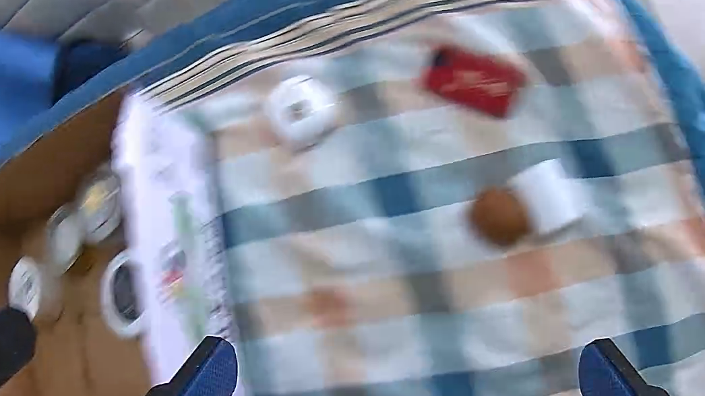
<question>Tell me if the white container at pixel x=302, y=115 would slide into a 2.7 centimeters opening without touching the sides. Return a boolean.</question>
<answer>False</answer>
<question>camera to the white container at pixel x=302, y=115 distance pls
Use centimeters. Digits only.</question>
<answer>28.9</answer>
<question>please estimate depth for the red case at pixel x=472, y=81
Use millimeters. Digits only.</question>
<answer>280</answer>
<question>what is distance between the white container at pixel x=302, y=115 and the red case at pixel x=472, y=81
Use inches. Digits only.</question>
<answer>4.9</answer>
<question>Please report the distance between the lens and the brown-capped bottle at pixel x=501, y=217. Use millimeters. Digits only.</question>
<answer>254</answer>
